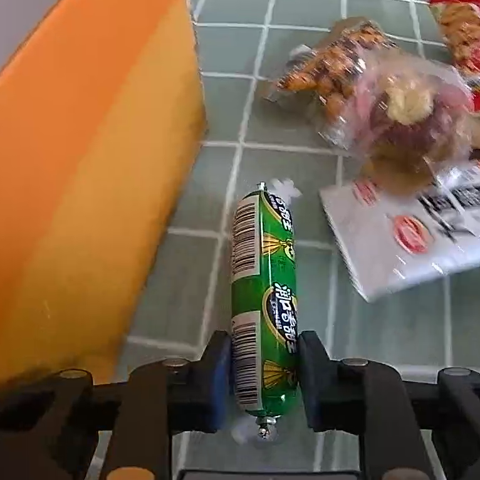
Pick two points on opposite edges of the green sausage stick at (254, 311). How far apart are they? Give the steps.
Real size ≈ 2.1 cm
Endpoints: (230, 311), (296, 311)
Size in pixels = 296 − 230 = 66 px
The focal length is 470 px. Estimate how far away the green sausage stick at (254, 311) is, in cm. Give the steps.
Distance = focal length × real size / size in pixels = 470 × 2.1 / 66 = 15.0 cm
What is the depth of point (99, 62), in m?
0.11
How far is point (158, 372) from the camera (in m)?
0.10
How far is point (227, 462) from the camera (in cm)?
15.1
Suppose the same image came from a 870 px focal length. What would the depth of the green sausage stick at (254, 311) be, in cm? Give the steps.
Distance = focal length × real size / size in pixels = 870 × 2.1 / 66 = 27.7 cm
